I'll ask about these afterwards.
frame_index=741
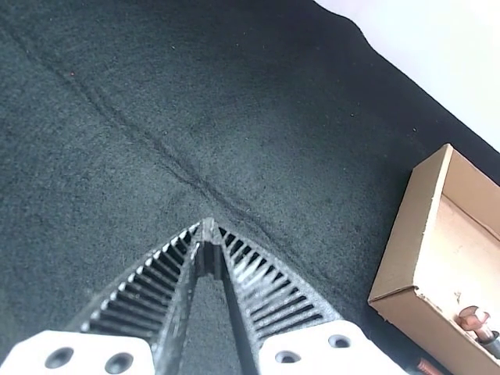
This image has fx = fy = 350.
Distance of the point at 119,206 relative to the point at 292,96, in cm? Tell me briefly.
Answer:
Estimated: 26.4 cm.
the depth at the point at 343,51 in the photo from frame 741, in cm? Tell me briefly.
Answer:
Looks like 57.9 cm.
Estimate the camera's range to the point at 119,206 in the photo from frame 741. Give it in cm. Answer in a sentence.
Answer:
It's roughly 26.6 cm from the lens.
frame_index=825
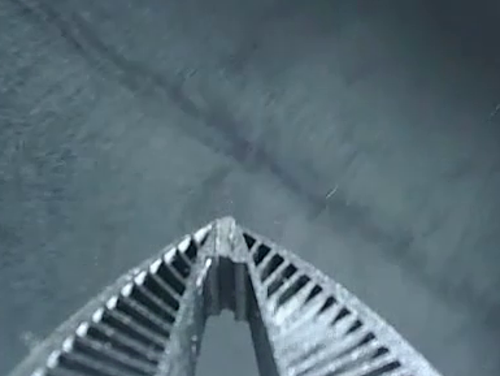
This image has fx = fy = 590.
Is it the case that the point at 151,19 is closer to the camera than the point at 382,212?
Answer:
nope
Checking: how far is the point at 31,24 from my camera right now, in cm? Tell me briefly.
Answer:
Roughly 28.3 cm from the viewpoint.
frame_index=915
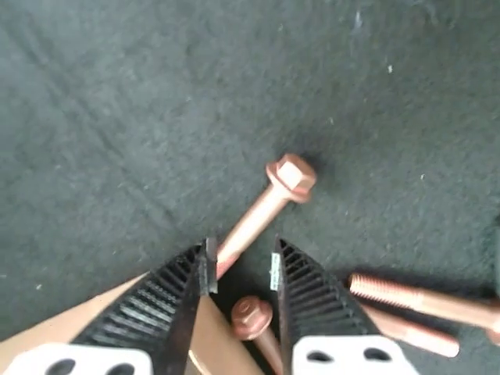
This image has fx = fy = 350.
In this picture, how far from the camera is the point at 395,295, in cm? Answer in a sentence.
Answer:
It's 16.5 cm away.
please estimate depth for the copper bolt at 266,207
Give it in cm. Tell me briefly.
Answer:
Looks like 16.4 cm.
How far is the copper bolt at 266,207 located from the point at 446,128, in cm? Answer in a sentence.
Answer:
I get 8.0 cm.
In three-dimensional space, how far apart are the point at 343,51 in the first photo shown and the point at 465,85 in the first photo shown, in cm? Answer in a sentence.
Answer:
That's roughly 20.4 cm.
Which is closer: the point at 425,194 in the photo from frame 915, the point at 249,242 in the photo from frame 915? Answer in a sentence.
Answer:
I'd say the point at 425,194 in the photo from frame 915.
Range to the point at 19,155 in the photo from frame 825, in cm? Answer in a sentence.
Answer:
I'd say 23.5 cm.
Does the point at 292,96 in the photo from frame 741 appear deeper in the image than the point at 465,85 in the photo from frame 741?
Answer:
nope
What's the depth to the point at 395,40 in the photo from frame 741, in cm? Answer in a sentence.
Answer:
It's about 59.7 cm away.
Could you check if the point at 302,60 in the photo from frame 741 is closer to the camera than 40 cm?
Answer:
nope
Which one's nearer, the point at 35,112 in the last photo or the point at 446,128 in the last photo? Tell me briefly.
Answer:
Looks like the point at 446,128 in the last photo.
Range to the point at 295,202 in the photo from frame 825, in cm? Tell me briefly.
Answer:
Approximately 23.6 cm.
